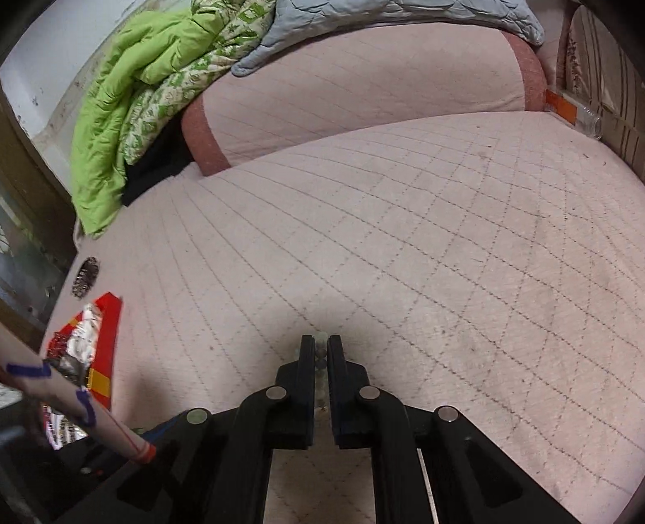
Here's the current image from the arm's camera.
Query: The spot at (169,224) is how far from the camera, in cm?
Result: Maybe 37.5 centimetres.
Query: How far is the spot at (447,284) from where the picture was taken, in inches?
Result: 6.7 inches.
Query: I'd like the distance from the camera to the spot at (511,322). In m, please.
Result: The camera is 0.134 metres from the spot at (511,322).
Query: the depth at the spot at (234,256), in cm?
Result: 26.0 centimetres or so.
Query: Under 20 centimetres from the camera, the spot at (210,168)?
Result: nope
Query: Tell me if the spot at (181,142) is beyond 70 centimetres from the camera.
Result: nope
